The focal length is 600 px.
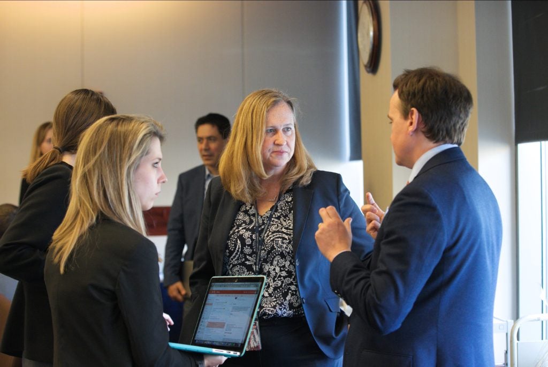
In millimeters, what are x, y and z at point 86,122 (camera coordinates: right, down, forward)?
(-637, -207, 2055)

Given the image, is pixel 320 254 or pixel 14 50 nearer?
pixel 320 254

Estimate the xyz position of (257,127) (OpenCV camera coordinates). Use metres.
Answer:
(-0.06, -0.21, 2.21)

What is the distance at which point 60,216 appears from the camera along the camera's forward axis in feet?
6.17

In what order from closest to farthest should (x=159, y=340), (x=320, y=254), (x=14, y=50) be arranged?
(x=159, y=340) < (x=320, y=254) < (x=14, y=50)

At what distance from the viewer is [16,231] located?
6.05 feet

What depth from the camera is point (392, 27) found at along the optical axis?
3.55 metres

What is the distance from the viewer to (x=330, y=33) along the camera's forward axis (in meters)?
5.29

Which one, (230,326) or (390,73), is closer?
(230,326)

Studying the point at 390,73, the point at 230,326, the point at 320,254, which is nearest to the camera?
the point at 230,326

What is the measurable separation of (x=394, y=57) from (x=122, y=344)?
264 centimetres

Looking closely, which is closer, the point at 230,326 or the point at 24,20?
the point at 230,326

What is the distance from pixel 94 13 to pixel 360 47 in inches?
94.3

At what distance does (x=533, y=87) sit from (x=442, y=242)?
1886 mm

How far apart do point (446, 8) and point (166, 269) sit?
2303mm

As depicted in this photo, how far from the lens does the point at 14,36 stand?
200 inches

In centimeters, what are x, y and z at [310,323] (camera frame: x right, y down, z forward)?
(12, 46, 200)

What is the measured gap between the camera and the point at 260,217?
217 centimetres

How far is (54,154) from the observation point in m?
2.04

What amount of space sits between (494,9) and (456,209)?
220 cm

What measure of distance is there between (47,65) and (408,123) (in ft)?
14.2

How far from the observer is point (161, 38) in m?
5.21

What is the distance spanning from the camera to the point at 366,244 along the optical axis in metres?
2.14
